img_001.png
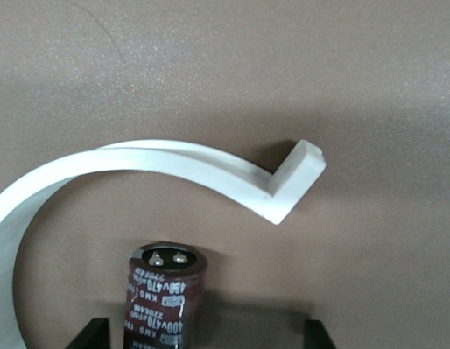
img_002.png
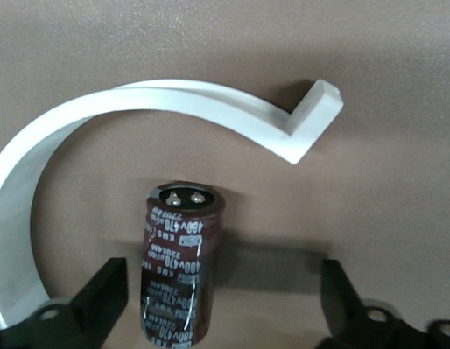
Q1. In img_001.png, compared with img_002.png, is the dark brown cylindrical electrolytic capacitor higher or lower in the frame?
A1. lower

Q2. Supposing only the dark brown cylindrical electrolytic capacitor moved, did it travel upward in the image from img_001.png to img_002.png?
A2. yes

